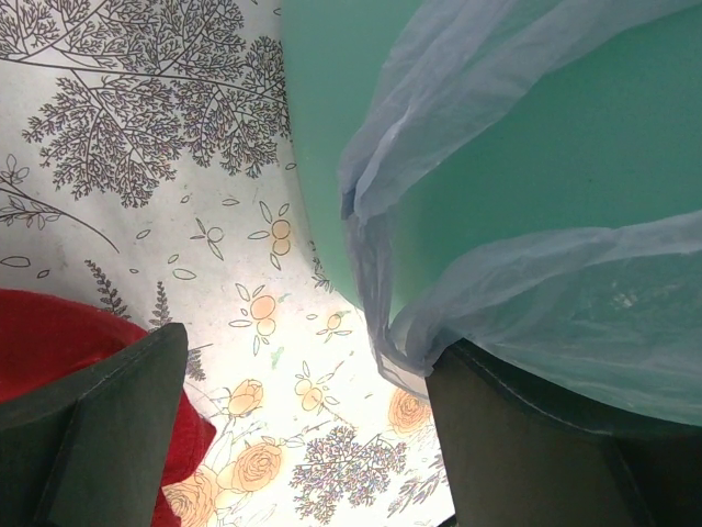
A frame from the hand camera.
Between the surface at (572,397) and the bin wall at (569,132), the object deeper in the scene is the bin wall at (569,132).
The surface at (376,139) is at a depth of five inches.
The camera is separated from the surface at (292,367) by nine inches.
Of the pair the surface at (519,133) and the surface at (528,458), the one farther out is the surface at (519,133).
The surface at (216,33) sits seven inches from the camera.
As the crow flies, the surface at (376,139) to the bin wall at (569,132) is two inches.
